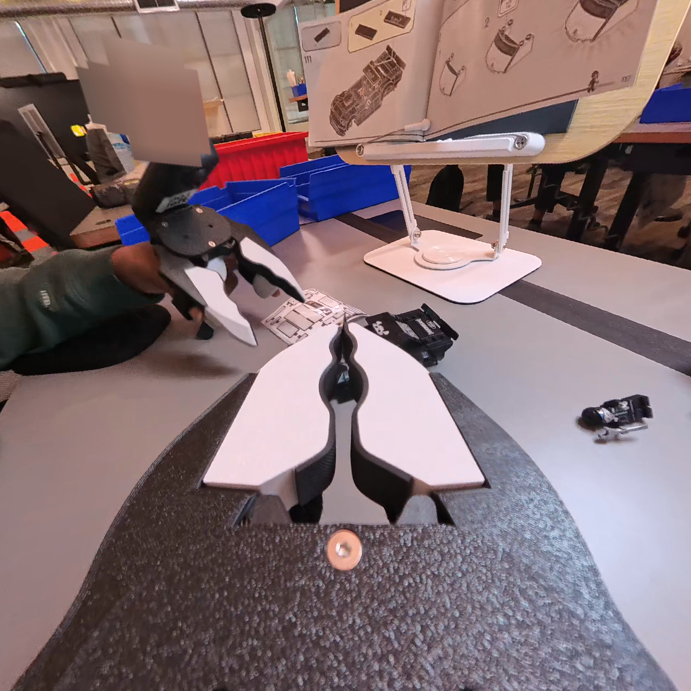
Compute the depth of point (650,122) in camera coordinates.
About 1186 millimeters from the camera.
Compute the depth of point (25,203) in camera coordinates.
About 820 millimeters from the camera.
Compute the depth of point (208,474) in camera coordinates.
About 65 millimeters from the camera.
